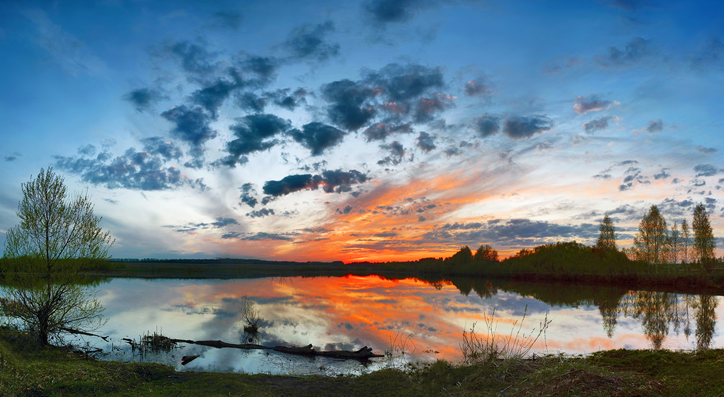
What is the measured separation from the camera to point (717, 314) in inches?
1070

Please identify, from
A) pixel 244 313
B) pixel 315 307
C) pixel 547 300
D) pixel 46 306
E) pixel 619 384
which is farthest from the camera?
pixel 547 300

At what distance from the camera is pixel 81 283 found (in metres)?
16.6

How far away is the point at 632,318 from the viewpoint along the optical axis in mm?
26469

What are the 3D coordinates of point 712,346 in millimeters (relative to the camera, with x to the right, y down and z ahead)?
(16733, 7062, 16484)

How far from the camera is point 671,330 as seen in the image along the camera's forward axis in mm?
21453

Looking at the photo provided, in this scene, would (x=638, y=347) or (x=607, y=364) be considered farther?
(x=638, y=347)

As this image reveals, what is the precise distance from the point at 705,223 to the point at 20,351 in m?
85.5

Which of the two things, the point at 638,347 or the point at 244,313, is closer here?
the point at 638,347

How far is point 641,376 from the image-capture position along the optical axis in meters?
8.75

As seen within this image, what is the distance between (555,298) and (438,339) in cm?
3048

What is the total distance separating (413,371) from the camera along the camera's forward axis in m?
12.4

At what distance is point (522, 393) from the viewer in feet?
27.6

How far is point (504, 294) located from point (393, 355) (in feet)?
121

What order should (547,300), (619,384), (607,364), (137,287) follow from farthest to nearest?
(137,287) > (547,300) > (607,364) > (619,384)

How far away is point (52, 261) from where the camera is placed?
51.8 feet

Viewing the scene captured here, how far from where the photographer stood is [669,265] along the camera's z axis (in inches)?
2648

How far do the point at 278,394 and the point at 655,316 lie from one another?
30751 mm

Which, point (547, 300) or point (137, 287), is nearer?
point (547, 300)

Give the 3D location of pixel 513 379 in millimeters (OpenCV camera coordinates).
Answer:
(4295, 5144, 9805)

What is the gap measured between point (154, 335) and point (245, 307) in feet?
28.0

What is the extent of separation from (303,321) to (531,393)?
1818 centimetres

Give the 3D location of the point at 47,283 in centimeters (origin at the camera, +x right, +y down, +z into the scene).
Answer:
(-1413, 382, 1550)
